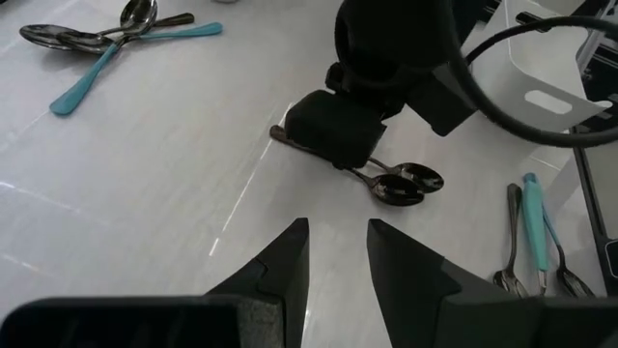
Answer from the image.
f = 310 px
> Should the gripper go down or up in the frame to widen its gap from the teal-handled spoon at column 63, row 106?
down
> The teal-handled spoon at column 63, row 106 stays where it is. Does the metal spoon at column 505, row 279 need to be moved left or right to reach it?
left
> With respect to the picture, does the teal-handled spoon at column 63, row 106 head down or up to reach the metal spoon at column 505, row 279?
down
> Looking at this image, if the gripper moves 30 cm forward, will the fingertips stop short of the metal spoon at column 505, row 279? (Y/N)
N.
